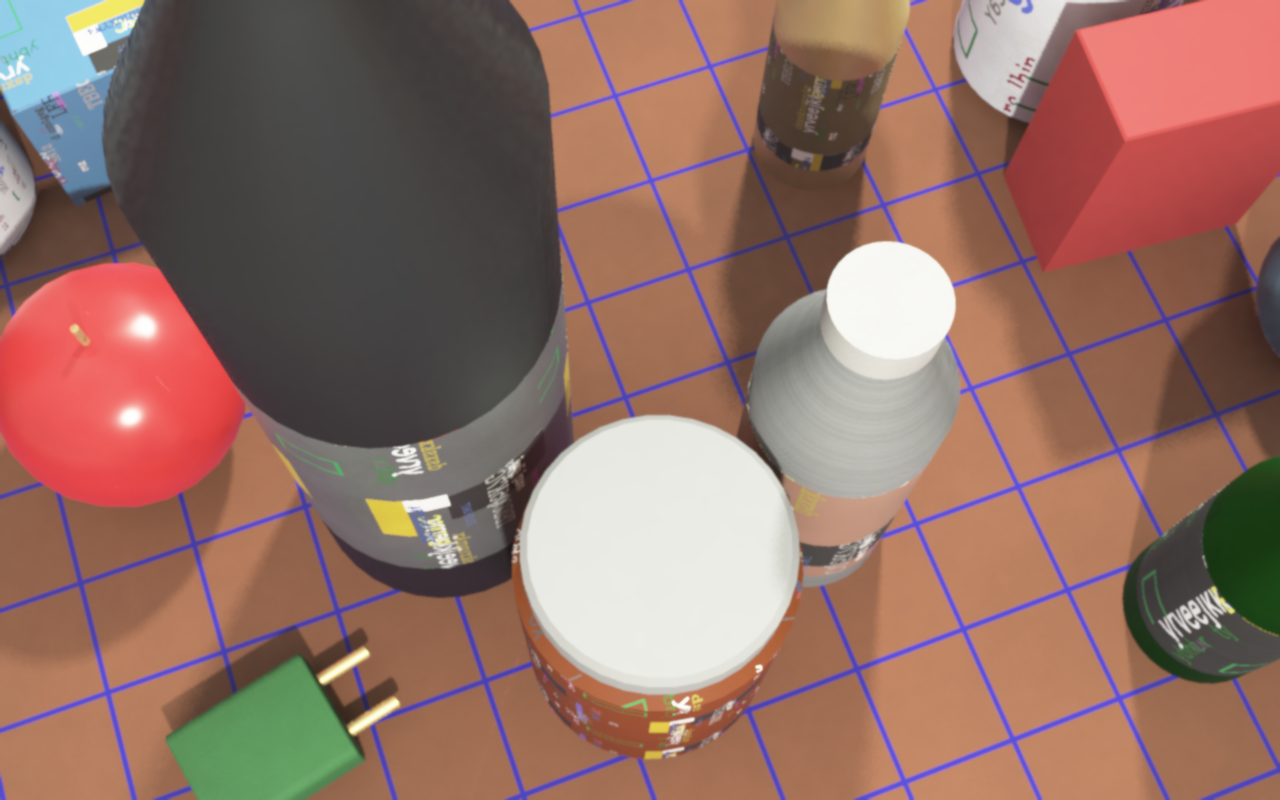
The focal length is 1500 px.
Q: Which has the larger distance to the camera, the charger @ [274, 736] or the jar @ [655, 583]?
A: charger
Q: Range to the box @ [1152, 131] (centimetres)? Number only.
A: 45.8
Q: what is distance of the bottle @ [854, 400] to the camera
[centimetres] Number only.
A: 37.0
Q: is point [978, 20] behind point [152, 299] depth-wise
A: Yes.
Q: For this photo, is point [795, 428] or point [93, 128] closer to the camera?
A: point [795, 428]
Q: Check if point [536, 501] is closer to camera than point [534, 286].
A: No.
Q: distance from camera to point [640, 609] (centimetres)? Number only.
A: 37.4
